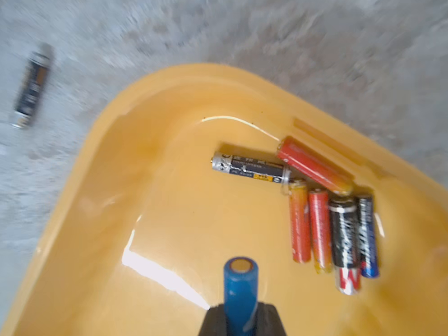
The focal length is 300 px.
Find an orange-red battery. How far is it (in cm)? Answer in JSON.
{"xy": [293, 153], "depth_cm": 16.5}
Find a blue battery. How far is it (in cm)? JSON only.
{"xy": [367, 248], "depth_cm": 16.6}
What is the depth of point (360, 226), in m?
0.166
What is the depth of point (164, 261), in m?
0.190
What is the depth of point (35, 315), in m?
0.144
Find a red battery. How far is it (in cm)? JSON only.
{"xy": [298, 203], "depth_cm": 16.9}
